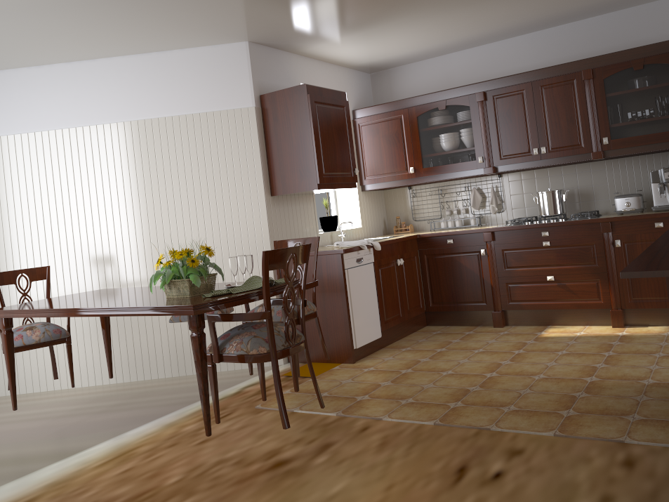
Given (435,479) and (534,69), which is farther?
(534,69)

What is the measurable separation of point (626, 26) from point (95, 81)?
4.21 meters

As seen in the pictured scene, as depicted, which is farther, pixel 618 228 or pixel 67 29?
pixel 618 228

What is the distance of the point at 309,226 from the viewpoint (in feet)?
16.8

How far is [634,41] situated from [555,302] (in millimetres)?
2183

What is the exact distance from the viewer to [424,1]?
163 inches

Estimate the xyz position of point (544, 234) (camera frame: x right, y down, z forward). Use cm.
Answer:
(163, -13, 482)

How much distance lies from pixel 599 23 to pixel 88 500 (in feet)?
16.1

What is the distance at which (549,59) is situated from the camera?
522 cm

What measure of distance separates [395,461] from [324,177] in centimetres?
235

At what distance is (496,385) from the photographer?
356 cm

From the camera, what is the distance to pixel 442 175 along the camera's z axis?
5.39 m

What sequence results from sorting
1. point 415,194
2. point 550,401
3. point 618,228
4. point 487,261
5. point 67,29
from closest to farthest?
point 550,401, point 67,29, point 618,228, point 487,261, point 415,194

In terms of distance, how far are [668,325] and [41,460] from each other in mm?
4098

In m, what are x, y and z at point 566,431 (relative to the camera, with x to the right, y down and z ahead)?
(1.01, 0.78, 2.78)

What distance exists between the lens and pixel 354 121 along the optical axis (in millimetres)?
5794

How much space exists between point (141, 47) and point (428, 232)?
2.87m

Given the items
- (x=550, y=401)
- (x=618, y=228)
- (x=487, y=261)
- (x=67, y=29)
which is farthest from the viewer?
(x=487, y=261)

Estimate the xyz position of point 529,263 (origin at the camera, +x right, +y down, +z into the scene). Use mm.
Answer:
(1547, 98, 4939)

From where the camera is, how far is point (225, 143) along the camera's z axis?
4632 millimetres

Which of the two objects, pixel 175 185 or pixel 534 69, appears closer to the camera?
pixel 175 185

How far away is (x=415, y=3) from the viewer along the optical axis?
4.16m

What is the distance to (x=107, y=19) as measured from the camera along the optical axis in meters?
3.80
